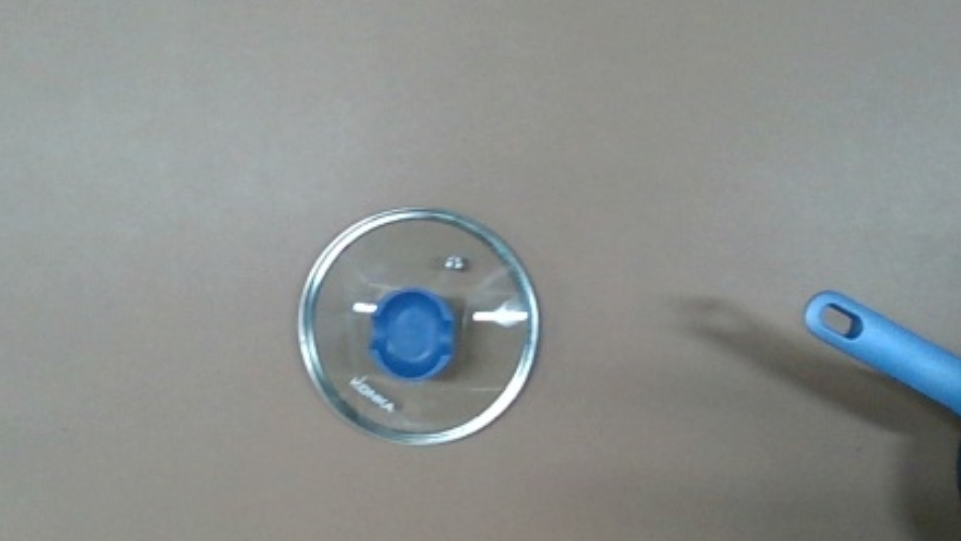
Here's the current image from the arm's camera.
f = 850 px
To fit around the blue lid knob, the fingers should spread 2.1 inches.
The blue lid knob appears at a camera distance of 22.1 inches.
